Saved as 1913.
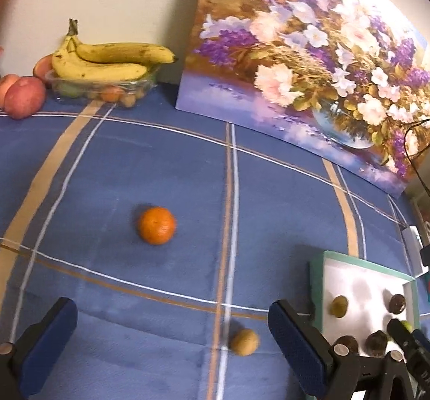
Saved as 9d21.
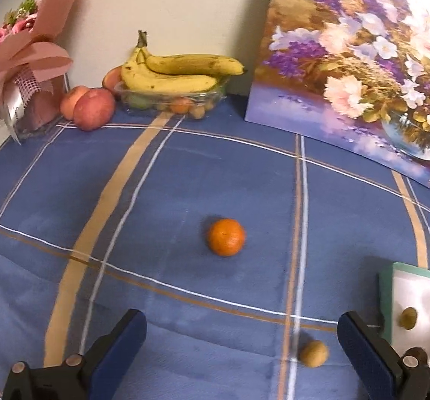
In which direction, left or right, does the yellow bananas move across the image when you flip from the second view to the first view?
left
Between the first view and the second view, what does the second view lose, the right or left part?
right
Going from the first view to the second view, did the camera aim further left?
yes
